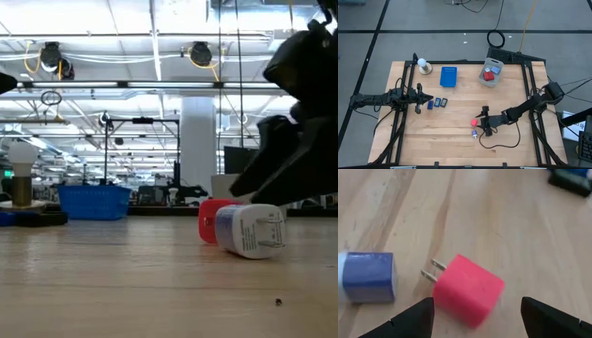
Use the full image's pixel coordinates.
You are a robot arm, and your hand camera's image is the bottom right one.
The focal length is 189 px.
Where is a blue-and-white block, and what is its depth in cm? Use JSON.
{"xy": [364, 277], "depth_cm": 11.6}
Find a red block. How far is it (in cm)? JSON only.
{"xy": [468, 297], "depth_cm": 11.7}
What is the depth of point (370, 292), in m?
0.12
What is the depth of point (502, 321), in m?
0.14
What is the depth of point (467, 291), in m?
0.12
